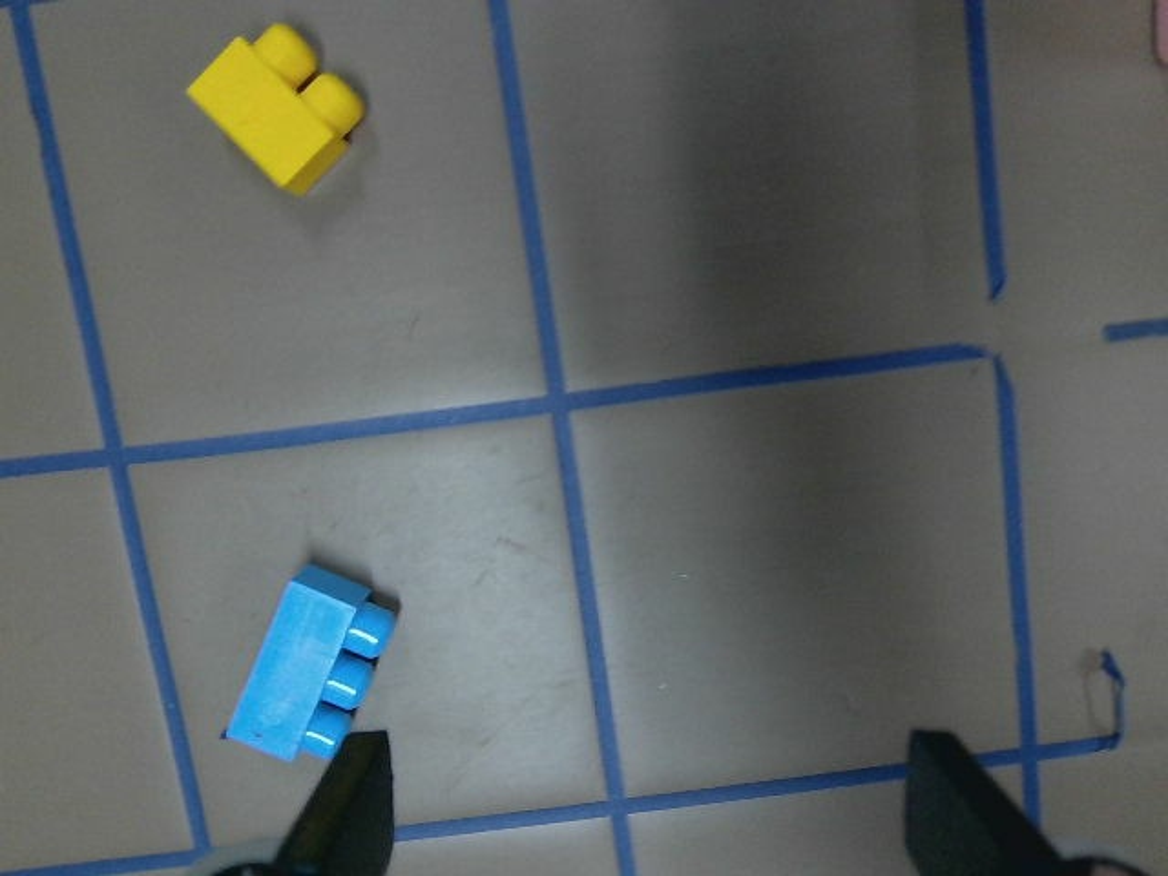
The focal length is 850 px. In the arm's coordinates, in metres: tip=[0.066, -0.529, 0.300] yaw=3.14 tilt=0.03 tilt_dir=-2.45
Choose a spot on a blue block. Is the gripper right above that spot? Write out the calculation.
Blue block: pixel (325, 637)
Where the gripper would land: (605, 493)
Offset right in the picture ≈ -0.148 m
Offset up in the picture ≈ -0.066 m
Picture right, in the arm's axes = (cos(yaw), sin(yaw)) = (cos(3.14), sin(3.14)) = (-1.000, 0.002)
Picture up, in the arm's axes = (-sin(yaw), cos(yaw)) = (-0.002, -1.000)
Move = offset right · picture right + offset up · picture up = -0.148 · (-1.000, 0.002) + (-0.066) · (-0.002, -1.000) = (0.148, 0.066) m
New position = tip + move = (0.066, -0.529) + (0.148, 0.066) = (0.214, -0.463) m
Length of the move = √(0.148² + 0.066²) = 0.162 m
Lined up (within 0.02 m)? 0.162 ≥ 0.02, so no
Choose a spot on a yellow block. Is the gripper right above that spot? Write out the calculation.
Yellow block: pixel (289, 126)
Where the gripper would land: (605, 493)
Offset right in the picture ≈ -0.147 m
Offset up in the picture ≈ 0.187 m
Picture right, in the arm's axes = (cos(yaw), sin(yaw)) = (cos(3.14), sin(3.14)) = (-1.000, 0.002)
Picture up, in the arm's axes = (-sin(yaw), cos(yaw)) = (-0.002, -1.000)
Move = offset right · picture right + offset up · picture up = -0.147 · (-1.000, 0.002) + 0.187 · (-0.002, -1.000) = (0.147, -0.187) m
New position = tip + move = (0.066, -0.529) + (0.147, -0.187) = (0.213, -0.716) m
Length of the move = √(0.147² + (-0.187)²) = 0.238 m
Lined up (within 0.02 m)? 0.238 ≥ 0.02, so no
